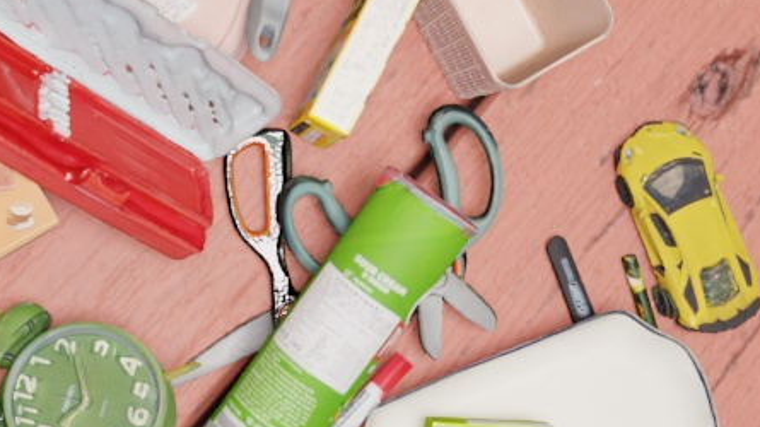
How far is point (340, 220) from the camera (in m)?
1.030
